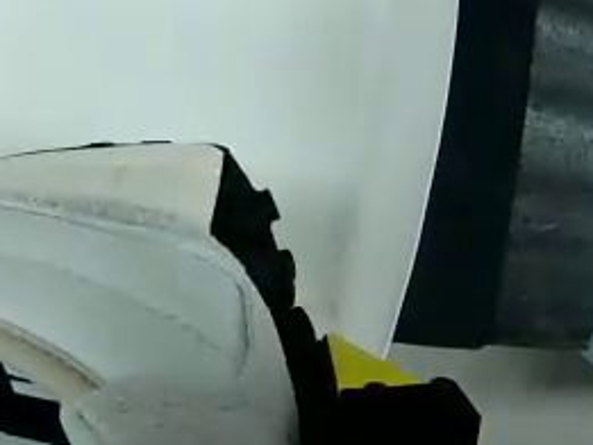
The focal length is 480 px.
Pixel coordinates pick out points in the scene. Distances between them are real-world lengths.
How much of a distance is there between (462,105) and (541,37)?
0.294 feet

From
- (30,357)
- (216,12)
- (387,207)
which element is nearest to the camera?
(30,357)

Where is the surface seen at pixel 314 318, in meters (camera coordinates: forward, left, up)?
(0.358, -0.014, -0.073)

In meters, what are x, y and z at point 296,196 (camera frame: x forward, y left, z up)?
(0.337, 0.000, 0.018)

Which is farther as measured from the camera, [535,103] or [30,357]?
[535,103]

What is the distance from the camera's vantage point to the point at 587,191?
0.346 meters

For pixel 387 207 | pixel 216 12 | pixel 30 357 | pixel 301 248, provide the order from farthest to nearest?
pixel 301 248, pixel 216 12, pixel 387 207, pixel 30 357

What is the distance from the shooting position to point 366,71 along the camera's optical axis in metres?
0.317

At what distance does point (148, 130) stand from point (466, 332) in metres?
0.294

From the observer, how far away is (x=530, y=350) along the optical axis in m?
0.391

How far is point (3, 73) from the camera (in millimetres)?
317

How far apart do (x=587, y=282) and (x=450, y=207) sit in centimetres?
15.7

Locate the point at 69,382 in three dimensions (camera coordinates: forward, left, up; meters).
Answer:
(0.064, 0.034, -0.025)

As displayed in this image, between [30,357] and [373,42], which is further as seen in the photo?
[373,42]

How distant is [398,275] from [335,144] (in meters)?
0.136

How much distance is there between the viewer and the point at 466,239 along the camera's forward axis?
0.350m

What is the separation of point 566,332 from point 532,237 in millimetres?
107

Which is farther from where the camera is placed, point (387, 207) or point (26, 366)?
point (387, 207)

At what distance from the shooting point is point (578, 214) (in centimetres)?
35.0

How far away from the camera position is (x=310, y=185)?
33.5 centimetres

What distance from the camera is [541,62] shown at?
32.1 centimetres

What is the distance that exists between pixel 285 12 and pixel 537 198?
240mm

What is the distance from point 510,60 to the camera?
31.8 centimetres
